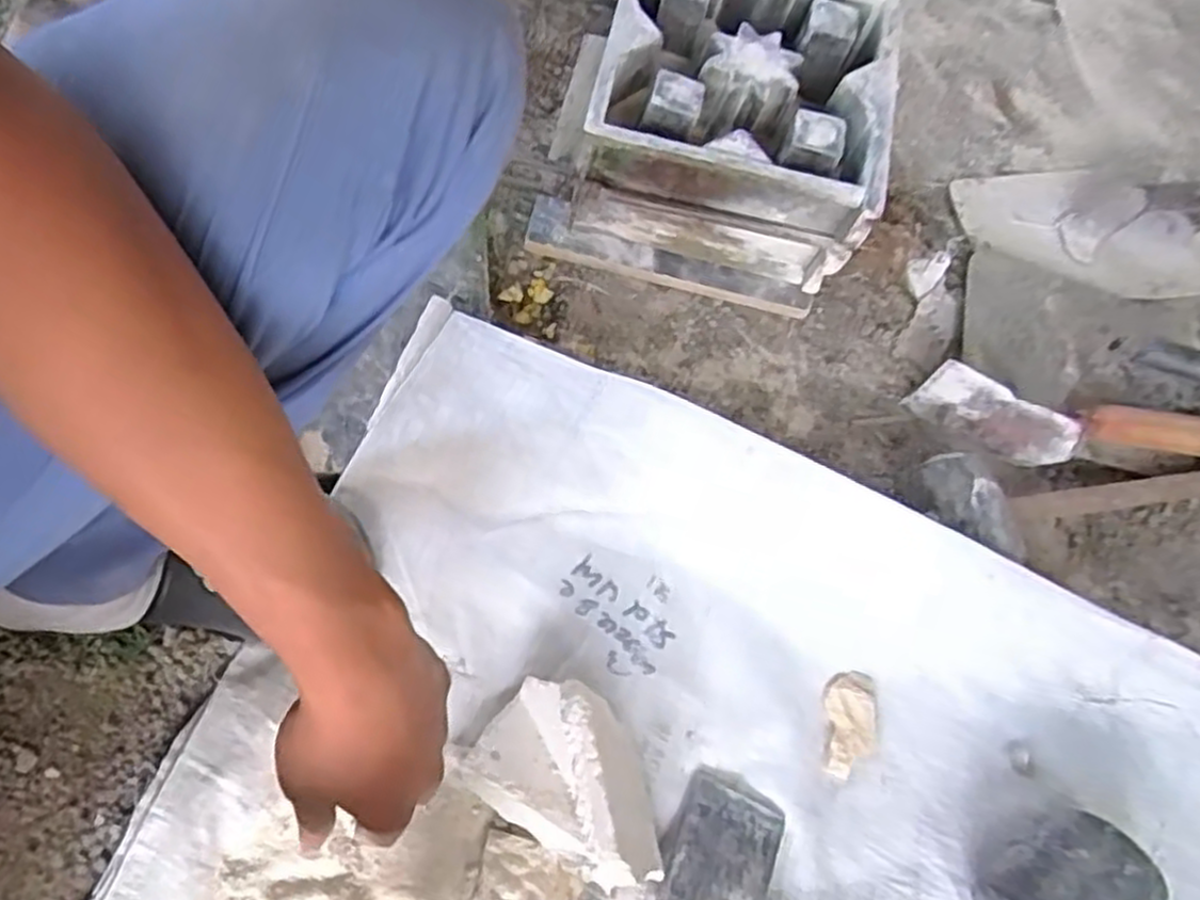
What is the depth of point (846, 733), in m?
0.59
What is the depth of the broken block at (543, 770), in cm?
52.5
